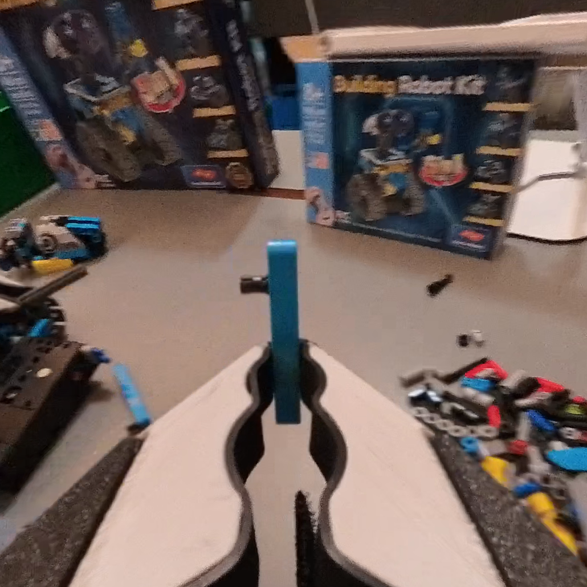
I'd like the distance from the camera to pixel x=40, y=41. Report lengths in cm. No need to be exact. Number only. 54
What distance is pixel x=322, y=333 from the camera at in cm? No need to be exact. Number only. 34
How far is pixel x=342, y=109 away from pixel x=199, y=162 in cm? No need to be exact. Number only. 21
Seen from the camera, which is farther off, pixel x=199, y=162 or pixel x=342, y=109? pixel x=199, y=162
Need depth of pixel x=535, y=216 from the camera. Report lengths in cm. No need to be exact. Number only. 40
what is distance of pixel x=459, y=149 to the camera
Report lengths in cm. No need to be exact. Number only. 36
